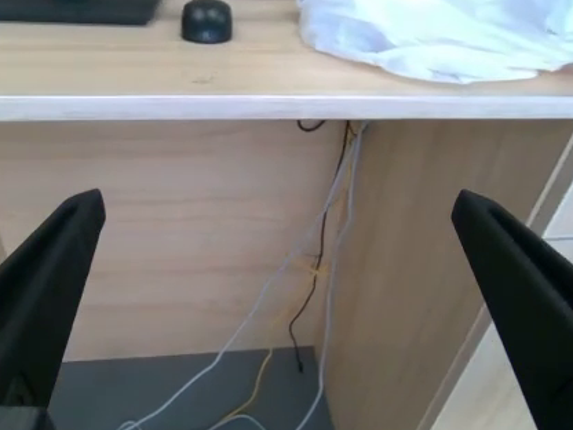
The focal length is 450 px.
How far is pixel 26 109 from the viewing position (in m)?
0.317

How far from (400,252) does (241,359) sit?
60.5 cm

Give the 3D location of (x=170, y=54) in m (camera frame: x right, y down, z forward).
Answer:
(-0.107, -0.147, 0.400)

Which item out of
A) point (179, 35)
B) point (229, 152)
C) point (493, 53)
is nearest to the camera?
point (493, 53)

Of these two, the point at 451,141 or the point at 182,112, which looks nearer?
the point at 182,112

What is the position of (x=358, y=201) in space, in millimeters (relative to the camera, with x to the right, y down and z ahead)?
(135, -25, 861)

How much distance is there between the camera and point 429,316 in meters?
0.665

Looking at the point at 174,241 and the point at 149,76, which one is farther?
the point at 174,241

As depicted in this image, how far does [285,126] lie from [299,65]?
17.59 inches

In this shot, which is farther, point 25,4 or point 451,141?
point 451,141

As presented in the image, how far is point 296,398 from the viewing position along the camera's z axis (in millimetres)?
1109

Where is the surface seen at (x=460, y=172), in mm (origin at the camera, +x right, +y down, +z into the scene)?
(216, -52, 574)

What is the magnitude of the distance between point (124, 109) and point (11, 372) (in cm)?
28.6

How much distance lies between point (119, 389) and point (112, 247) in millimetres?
386

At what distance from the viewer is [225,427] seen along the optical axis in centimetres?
104.2

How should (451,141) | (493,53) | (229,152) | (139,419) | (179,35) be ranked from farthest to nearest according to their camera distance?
(139,419)
(229,152)
(451,141)
(179,35)
(493,53)

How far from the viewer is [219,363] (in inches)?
44.83

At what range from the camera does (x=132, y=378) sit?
1083mm

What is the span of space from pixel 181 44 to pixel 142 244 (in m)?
0.602

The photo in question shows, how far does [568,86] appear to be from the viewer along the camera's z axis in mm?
403

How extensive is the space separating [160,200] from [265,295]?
360mm

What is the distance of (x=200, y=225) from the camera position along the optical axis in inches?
36.68

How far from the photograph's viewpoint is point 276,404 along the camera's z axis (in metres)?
1.092
